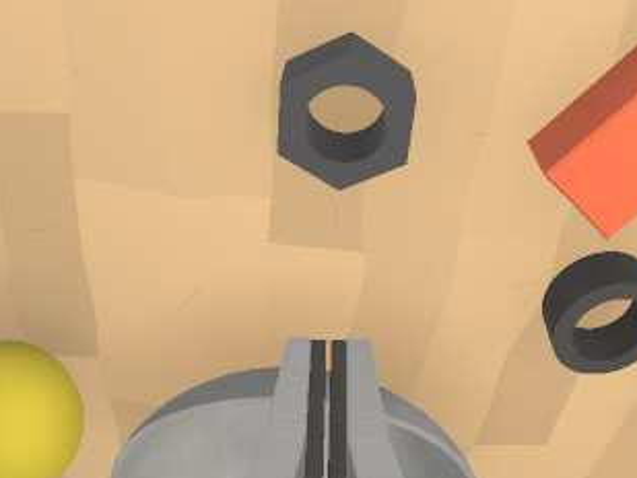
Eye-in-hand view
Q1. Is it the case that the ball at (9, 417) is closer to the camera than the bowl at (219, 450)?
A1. Yes

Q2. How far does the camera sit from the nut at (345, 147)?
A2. 7.9 in

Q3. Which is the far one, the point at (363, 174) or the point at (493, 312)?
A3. The point at (493, 312)

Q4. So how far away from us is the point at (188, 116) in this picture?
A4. 8.2 in

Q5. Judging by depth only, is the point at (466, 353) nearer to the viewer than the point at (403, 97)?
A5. No

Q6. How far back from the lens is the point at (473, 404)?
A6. 11.2 in

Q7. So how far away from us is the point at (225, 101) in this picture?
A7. 8.1 in

